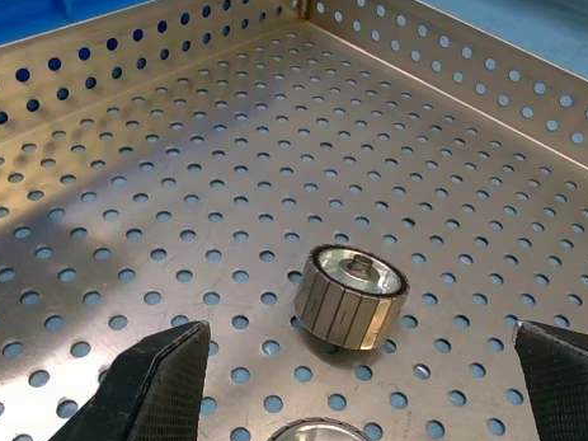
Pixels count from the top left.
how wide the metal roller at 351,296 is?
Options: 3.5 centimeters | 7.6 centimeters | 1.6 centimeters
3.5 centimeters
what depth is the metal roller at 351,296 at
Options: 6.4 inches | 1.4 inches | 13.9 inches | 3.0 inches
6.4 inches
